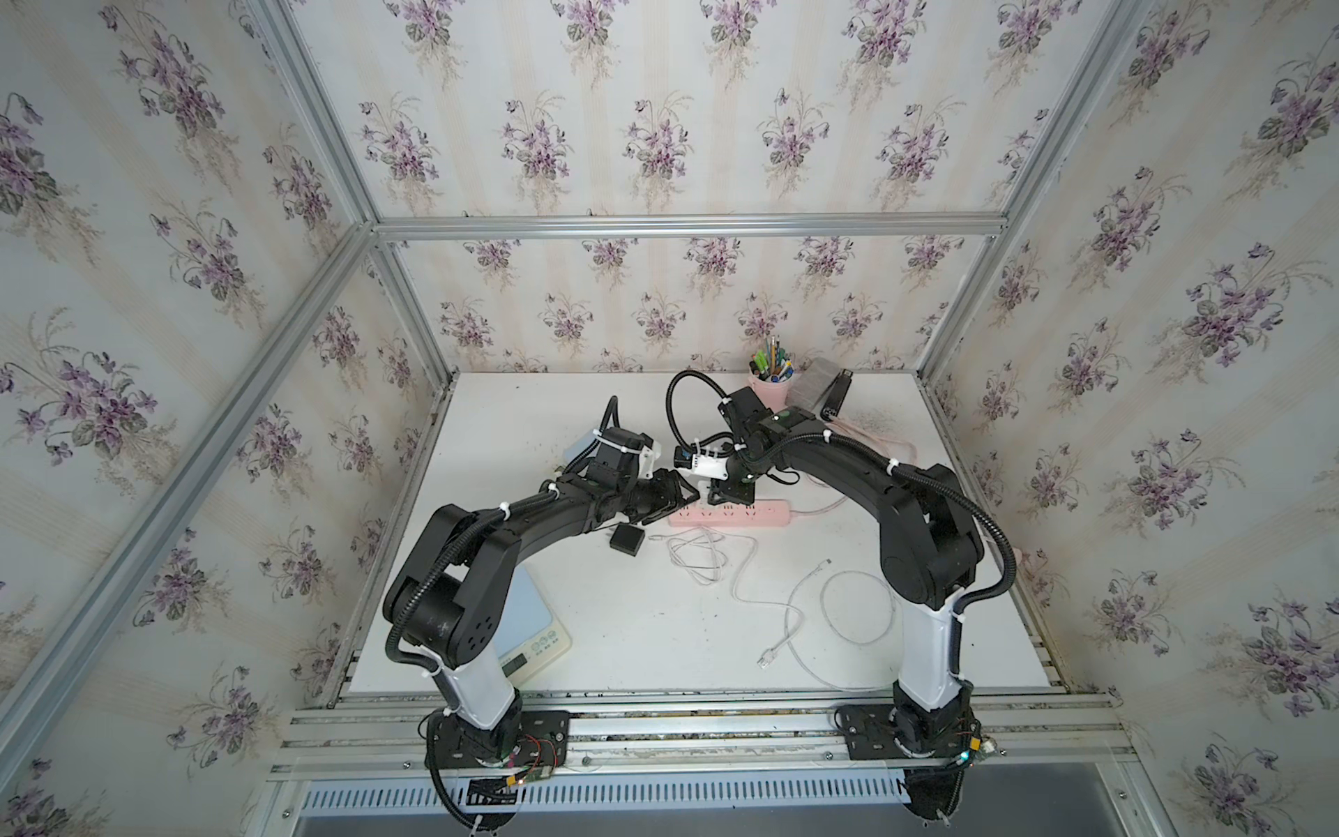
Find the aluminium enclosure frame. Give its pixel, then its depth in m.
(379, 227), 0.935 m
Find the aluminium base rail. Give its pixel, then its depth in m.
(1078, 733), 0.762 m
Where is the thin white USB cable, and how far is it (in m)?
(791, 595), 0.883 m
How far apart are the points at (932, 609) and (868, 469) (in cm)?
16.0
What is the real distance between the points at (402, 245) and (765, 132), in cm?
71.6
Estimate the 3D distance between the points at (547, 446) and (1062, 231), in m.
1.02
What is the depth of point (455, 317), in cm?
112.7
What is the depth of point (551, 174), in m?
0.91
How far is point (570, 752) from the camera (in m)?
0.73
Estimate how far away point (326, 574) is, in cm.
84.5
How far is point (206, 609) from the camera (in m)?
0.63
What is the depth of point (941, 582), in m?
0.53
